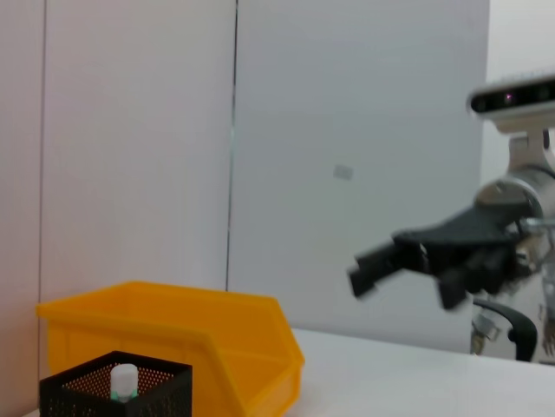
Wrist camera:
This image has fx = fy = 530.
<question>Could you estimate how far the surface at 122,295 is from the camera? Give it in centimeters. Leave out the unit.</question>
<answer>58.6</answer>
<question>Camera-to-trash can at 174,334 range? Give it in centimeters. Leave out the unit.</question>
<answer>42.8</answer>
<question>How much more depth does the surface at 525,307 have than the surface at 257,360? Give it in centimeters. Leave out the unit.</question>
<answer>176.4</answer>
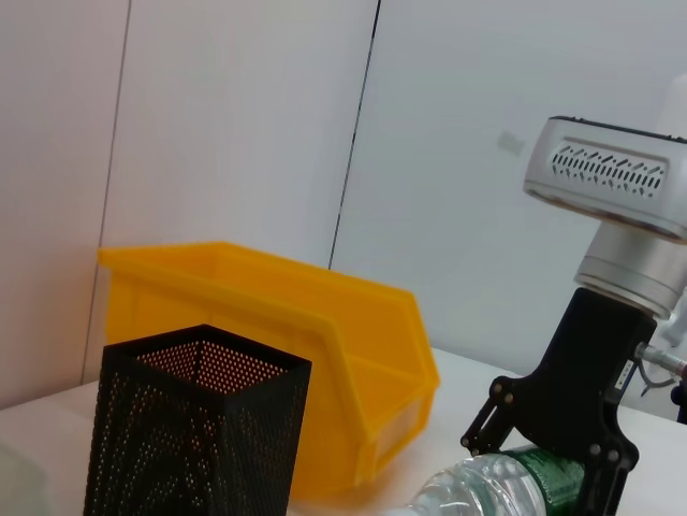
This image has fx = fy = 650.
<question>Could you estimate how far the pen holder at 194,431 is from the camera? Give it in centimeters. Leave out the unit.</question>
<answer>27.2</answer>
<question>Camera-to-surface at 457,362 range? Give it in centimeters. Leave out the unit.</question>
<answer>76.0</answer>
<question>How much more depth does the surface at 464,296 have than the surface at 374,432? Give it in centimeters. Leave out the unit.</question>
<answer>42.9</answer>
